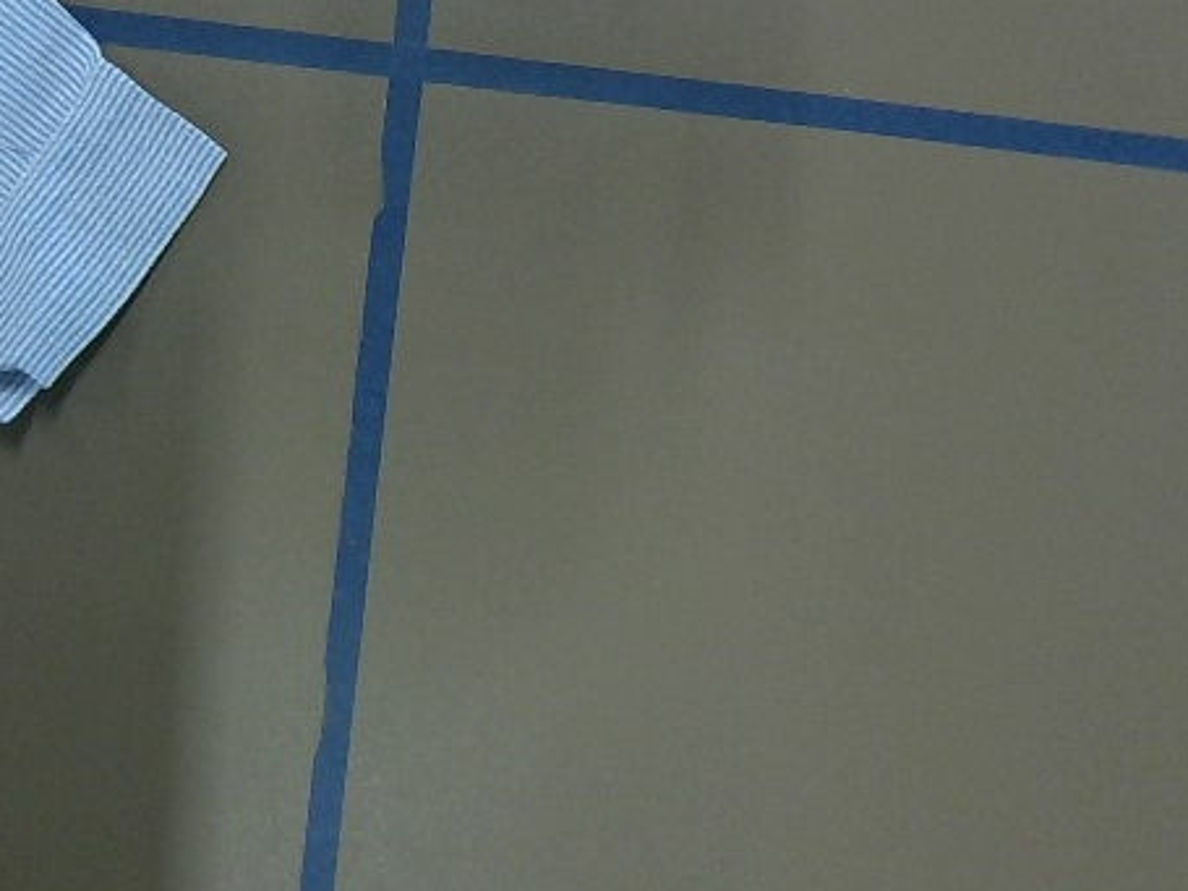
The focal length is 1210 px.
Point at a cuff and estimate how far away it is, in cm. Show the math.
Position in the image: (100, 202)
Endpoints: (2, 213), (121, 303)
Size in pixels = sqrt((121 - 2)^2 + (303 - 213)^2) = 149 px
Actual size ≈ 4.2 cm
Depth = focal length * actual size / size in pixels = 1210 * 4.2 / 149 = 34.1 cm
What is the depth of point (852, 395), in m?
0.36
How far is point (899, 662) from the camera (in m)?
0.37
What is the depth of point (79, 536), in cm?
35.3
